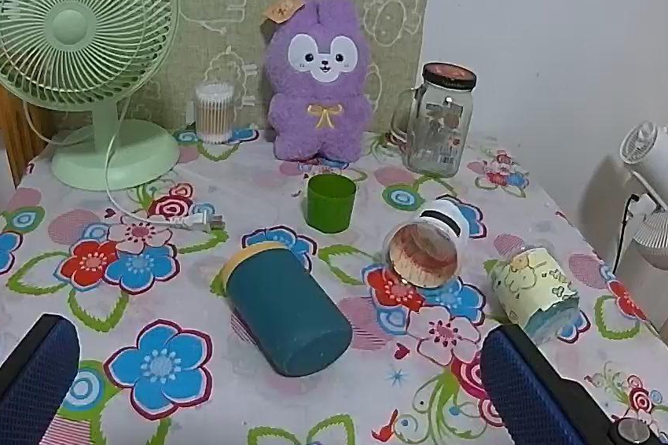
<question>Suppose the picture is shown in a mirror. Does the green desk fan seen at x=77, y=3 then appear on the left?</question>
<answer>No.</answer>
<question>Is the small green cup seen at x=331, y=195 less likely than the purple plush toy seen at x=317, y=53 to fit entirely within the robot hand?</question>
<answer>No.</answer>
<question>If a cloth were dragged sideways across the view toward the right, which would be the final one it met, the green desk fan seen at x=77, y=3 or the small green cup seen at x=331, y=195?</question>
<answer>The small green cup.</answer>
